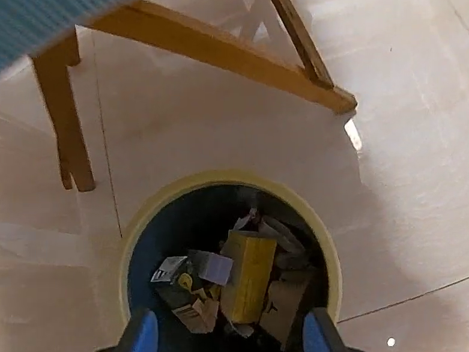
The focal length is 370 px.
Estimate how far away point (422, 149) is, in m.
0.54
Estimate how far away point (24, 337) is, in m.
0.71
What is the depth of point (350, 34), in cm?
59.5
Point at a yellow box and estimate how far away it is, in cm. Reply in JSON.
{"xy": [253, 253], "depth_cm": 45.5}
